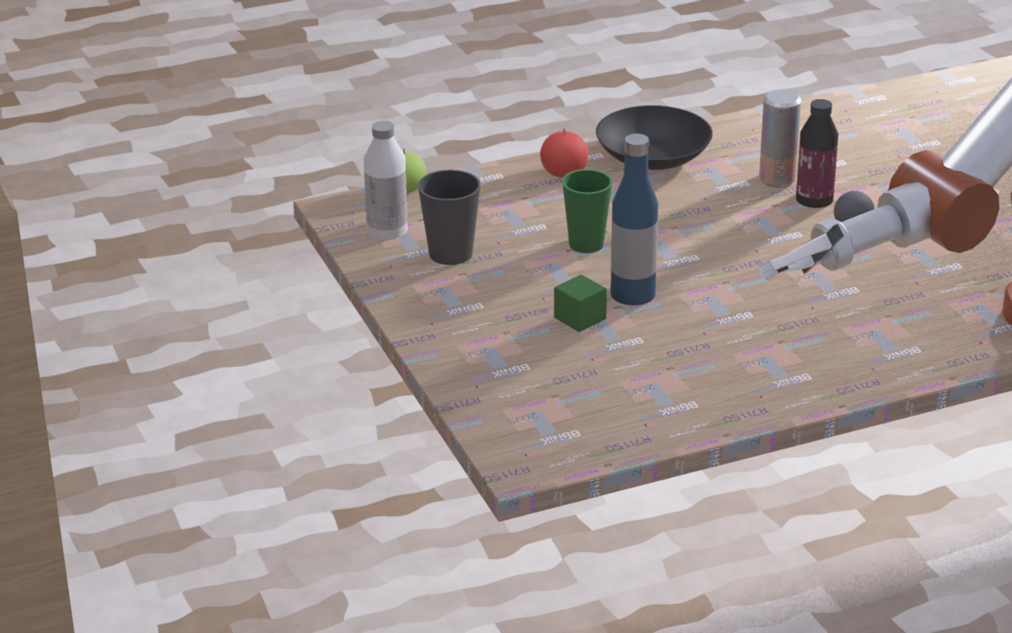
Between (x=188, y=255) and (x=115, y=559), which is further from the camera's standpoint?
(x=188, y=255)

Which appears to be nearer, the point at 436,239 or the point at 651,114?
the point at 436,239

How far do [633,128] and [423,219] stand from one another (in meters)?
0.45

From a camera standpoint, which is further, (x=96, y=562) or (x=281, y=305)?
(x=281, y=305)

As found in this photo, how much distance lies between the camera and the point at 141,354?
4625mm

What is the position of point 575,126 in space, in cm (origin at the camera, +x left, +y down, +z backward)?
(-16.0, -43.7, -542.1)

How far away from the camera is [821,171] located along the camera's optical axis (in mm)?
3271

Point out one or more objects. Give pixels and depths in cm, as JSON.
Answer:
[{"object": "can", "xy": [779, 138], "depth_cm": 330.6}, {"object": "block", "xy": [580, 303], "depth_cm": 301.0}]

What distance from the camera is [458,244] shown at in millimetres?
3159

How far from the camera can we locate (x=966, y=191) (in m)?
2.75

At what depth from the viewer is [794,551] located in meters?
4.08

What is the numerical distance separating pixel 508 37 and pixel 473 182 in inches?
106.57

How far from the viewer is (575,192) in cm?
314.5

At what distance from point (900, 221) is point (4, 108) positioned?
3229mm

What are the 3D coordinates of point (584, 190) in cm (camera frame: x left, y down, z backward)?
(-10.8, -17.2, -320.8)

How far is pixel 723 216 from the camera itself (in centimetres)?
328.5

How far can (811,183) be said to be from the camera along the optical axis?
3.28 m

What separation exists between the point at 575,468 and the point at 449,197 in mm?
560
